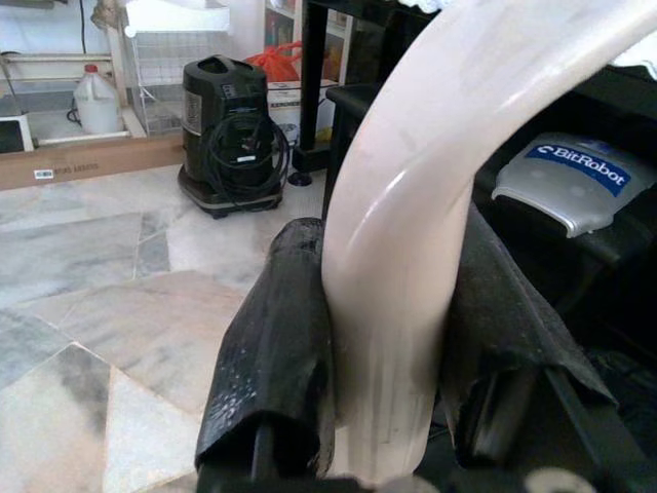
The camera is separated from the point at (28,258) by 1019 mm.
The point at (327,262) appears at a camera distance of 64 mm.
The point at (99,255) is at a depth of 1060 mm.
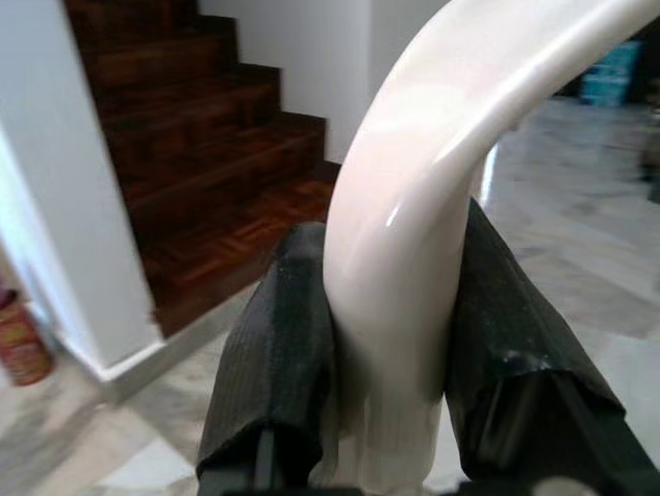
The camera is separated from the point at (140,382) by 988 mm.
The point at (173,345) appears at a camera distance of 1033 mm.
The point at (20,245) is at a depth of 919 mm.
